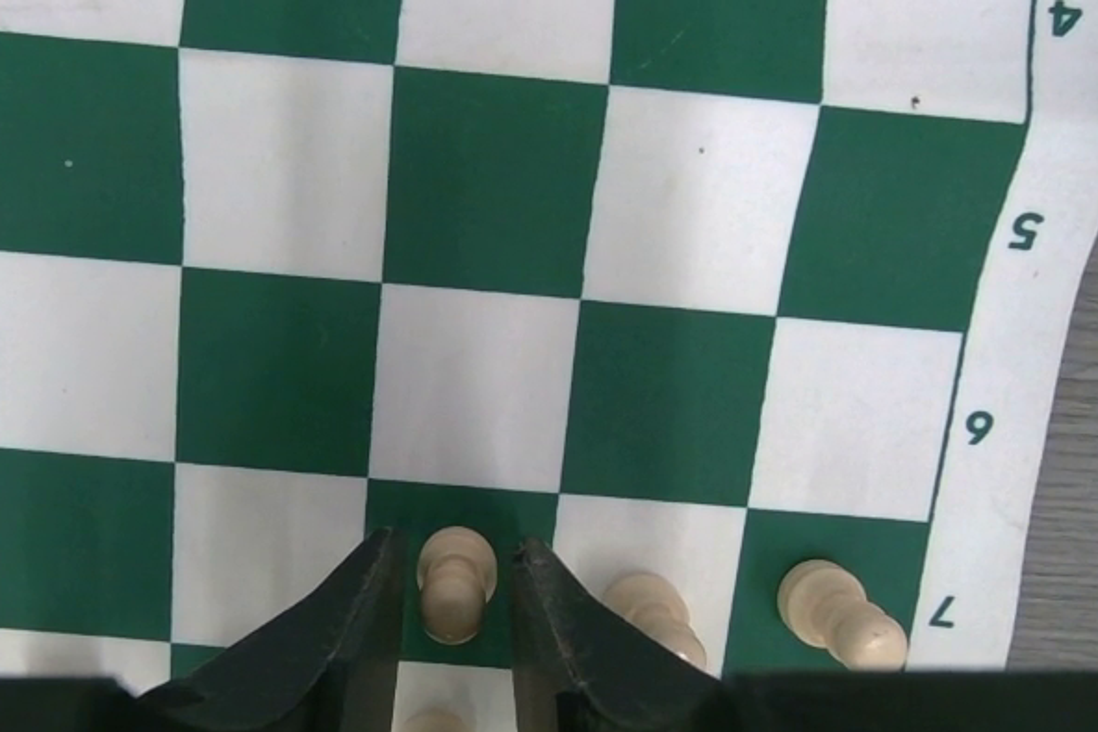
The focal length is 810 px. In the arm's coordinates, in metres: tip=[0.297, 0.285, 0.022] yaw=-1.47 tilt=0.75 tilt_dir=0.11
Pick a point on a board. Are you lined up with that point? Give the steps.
Board: at (195, 286)
Going straight down, the gripper lands at: (450, 551)
Offset right in the image ≈ -0.046 m
Offset up in the image ≈ 0.049 m
Image right, in the arm's axes = (cos(yaw), sin(yaw)) = (cos(-1.47), sin(-1.47)) = (0.101, -0.995)
Image up, in the arm's axes = (-sin(yaw), cos(yaw)) = (0.995, 0.101)
Move = offset right · image right + offset up · image up = -0.046 · (0.101, -0.995) + 0.049 · (0.995, 0.101) = (0.044, 0.051) m
Goal = tip + move = (0.297, 0.285) + (0.044, 0.051) = (0.341, 0.336) m
Distance to move = √(0.044² + 0.051²) = 0.067 m
Lined up (within 0.02 m)? 0.067 ≥ 0.02, so no
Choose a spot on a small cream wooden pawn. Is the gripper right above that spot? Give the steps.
Small cream wooden pawn: at (833, 619)
Going straight down, the gripper lands at: (450, 551)
Offset right in the image ≈ 0.068 m
Offset up in the image ≈ -0.011 m
Image right, in the arm's axes = (cos(yaw), sin(yaw)) = (cos(-1.47), sin(-1.47)) = (0.101, -0.995)
Image up, in the arm's axes = (-sin(yaw), cos(yaw)) = (0.995, 0.101)
Move = offset right · image right + offset up · image up = 0.068 · (0.101, -0.995) + (-0.011) · (0.995, 0.101) = (-0.004, -0.069) m
Goal = tip + move = (0.297, 0.285) + (-0.004, -0.069) = (0.293, 0.216) m
Distance to move = √((-0.004)² + (-0.069)²) = 0.069 m
Lined up (within 0.02 m)? 0.069 ≥ 0.02, so no
